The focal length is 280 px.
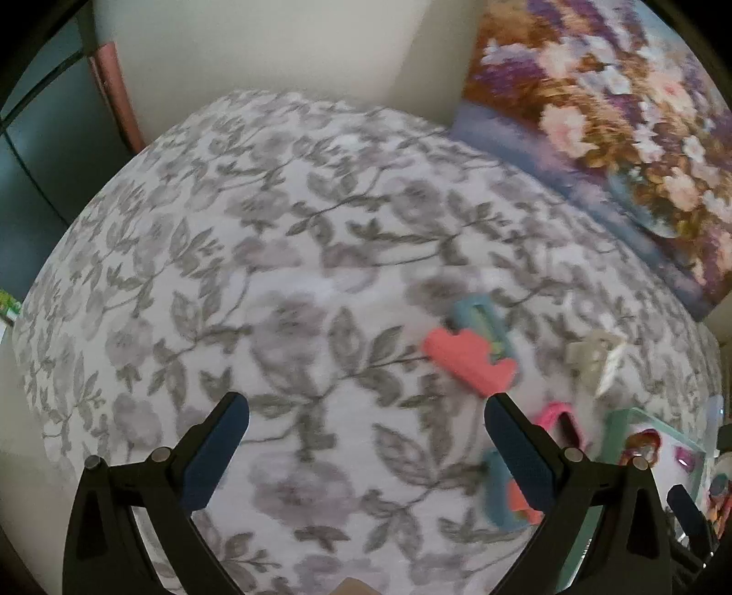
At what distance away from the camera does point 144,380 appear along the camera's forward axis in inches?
7.27

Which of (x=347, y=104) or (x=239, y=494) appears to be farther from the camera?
(x=347, y=104)

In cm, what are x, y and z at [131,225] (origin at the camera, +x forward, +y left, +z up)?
(25.7, 30.2, 11.5)

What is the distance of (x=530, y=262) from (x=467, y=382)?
0.152m

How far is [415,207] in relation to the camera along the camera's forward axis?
0.271 m

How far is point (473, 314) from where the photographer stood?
0.678 ft

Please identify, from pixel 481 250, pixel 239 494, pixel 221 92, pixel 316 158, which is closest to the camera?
pixel 239 494

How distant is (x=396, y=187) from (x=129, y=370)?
1.075 ft

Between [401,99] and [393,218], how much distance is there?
302 mm

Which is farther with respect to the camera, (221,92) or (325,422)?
(221,92)

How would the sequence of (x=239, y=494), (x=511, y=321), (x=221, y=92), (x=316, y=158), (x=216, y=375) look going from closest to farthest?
(x=239, y=494) → (x=216, y=375) → (x=511, y=321) → (x=316, y=158) → (x=221, y=92)

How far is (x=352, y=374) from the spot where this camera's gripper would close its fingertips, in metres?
0.070

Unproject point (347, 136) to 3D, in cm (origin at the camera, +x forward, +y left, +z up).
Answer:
(32.6, 2.3, 24.0)

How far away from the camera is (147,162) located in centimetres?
31.9

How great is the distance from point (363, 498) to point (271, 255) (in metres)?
0.211

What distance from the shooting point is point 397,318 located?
0.718 ft

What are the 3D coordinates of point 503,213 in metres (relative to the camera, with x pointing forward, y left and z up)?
(0.277, -0.157, 0.115)

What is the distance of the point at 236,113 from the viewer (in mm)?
370

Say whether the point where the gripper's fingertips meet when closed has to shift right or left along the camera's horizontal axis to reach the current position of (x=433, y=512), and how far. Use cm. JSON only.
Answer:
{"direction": "right", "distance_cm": 4.9}

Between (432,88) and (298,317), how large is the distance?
1.391 ft

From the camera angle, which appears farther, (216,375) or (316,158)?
(316,158)

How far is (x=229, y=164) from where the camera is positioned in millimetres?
300

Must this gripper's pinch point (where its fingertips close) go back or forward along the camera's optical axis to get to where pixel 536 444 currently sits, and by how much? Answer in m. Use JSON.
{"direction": "back", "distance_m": 0.063}

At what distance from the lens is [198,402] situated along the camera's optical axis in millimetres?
182

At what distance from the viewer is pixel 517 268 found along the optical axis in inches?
9.64

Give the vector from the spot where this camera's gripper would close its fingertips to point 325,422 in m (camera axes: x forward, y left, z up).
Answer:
(0.054, 0.027, -0.041)

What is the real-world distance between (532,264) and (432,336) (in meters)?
0.151
